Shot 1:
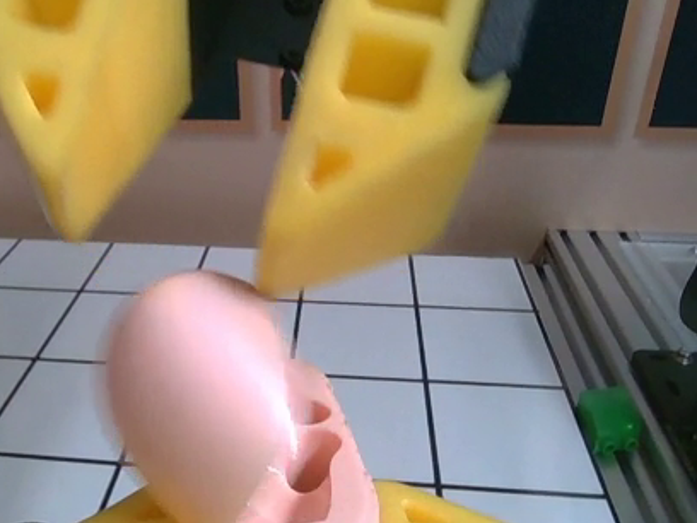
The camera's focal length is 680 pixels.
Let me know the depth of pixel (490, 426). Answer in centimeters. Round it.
47 centimetres
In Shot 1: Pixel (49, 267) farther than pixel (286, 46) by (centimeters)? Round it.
47 centimetres
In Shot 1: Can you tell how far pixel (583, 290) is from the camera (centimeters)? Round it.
63 centimetres
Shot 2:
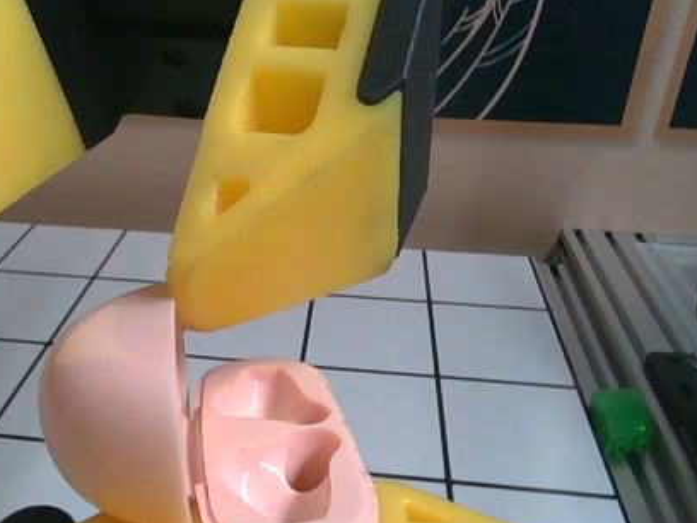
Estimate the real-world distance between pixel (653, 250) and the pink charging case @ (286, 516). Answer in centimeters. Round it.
68 centimetres
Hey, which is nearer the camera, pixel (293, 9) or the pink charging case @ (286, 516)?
the pink charging case @ (286, 516)
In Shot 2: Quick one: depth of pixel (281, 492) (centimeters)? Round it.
8 centimetres
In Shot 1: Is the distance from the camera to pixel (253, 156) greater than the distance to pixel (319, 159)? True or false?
true
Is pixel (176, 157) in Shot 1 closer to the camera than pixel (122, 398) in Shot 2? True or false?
false
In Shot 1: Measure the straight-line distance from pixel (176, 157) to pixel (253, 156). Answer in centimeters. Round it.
8 centimetres
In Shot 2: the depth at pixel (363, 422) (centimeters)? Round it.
46 centimetres
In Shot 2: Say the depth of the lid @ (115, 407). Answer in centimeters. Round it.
7 centimetres
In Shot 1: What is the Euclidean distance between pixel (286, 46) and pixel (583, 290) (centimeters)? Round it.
53 centimetres
